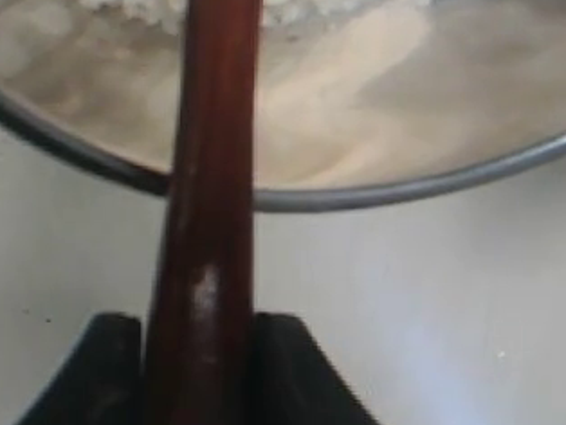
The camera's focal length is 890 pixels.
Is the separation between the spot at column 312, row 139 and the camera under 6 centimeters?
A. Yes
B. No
B
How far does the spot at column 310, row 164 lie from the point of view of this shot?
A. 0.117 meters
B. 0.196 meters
A
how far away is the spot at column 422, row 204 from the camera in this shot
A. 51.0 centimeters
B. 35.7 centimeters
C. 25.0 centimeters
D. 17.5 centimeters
C
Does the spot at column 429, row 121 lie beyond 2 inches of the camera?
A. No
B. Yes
B
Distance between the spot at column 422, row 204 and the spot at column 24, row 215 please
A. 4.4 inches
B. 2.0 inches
A
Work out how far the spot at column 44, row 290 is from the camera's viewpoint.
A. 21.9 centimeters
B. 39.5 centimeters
A
